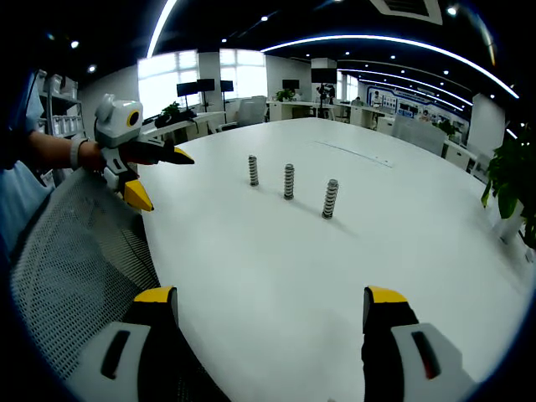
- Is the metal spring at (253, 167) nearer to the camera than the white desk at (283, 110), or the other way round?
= metal spring
